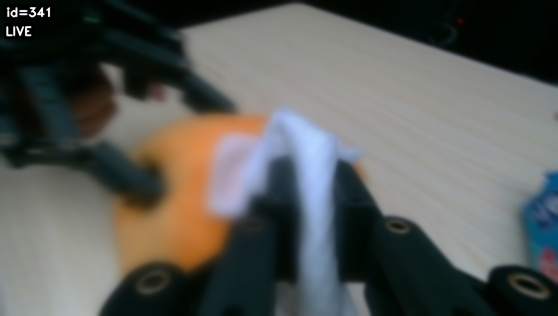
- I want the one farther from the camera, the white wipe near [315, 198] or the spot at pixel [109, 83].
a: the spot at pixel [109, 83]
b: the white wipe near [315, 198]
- a
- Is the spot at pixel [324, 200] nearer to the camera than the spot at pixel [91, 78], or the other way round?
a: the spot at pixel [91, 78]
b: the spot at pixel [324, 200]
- b
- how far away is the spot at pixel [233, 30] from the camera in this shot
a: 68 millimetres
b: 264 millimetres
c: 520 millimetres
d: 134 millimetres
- c
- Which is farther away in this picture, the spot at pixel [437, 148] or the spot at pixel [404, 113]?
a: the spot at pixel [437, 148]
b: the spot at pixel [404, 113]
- b
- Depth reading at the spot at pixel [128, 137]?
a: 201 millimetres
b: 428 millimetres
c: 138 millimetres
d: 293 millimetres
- d
